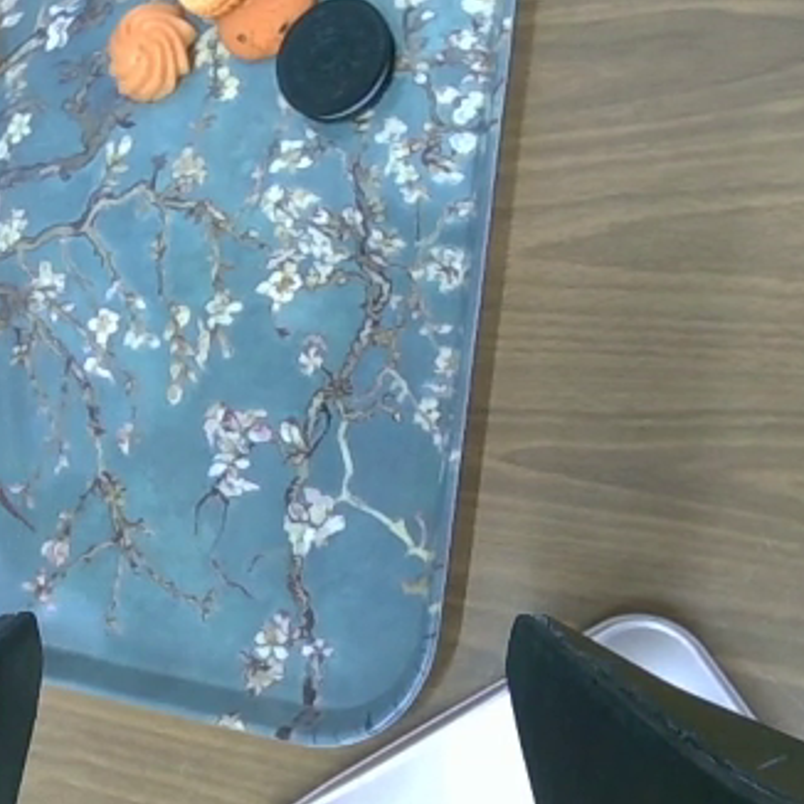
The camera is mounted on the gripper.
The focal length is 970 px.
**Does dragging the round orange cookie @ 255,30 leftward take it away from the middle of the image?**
Yes

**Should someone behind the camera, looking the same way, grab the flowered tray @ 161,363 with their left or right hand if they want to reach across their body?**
Right

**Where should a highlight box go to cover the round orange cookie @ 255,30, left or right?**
Left

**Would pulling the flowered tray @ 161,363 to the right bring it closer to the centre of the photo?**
Yes

